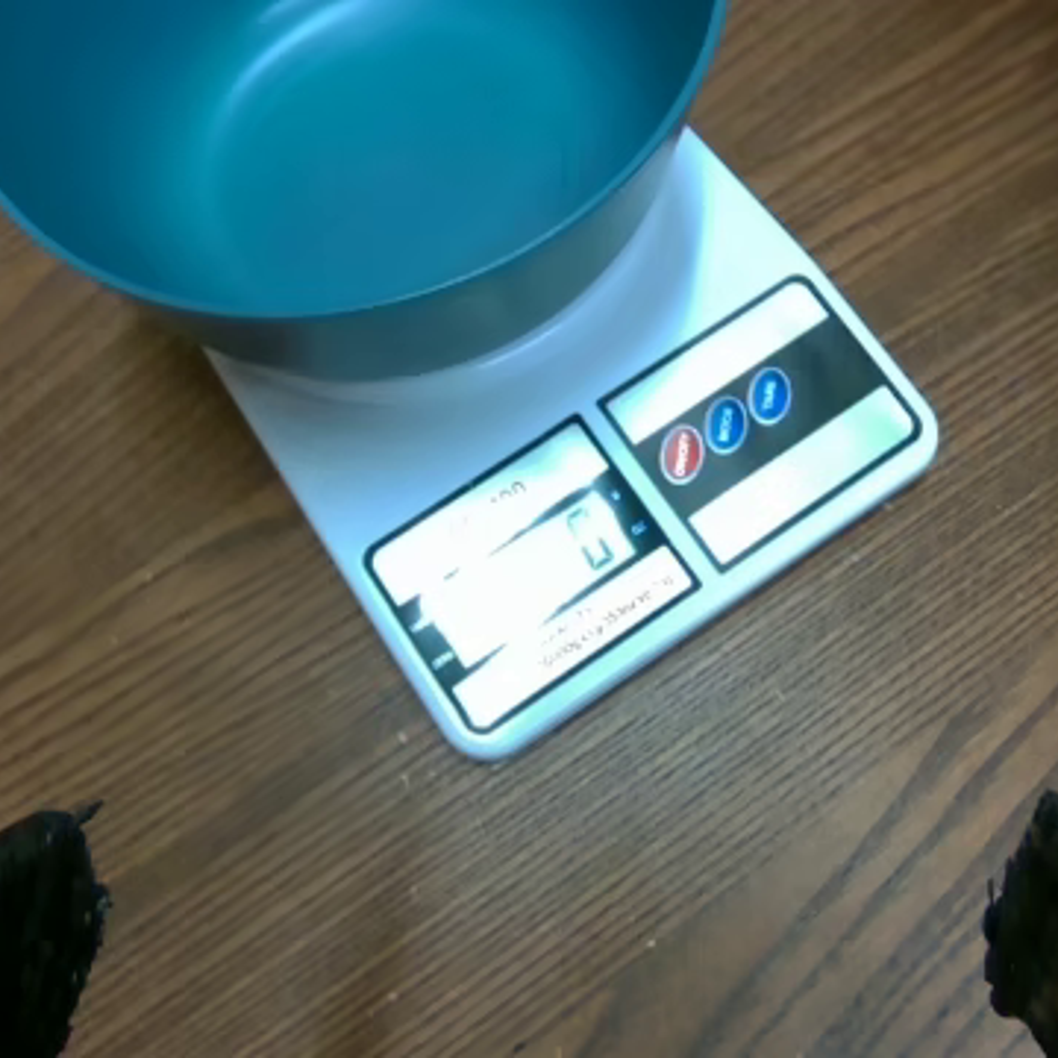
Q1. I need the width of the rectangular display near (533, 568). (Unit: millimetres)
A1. approx. 67 millimetres

